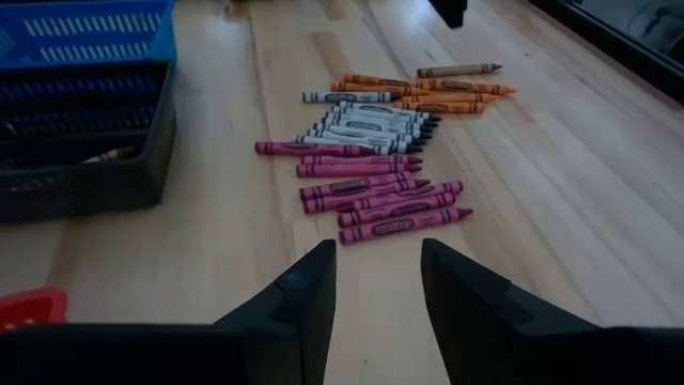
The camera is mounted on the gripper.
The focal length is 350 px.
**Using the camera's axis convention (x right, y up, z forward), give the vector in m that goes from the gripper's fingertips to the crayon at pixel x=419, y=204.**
(0.038, 0.011, 0.120)

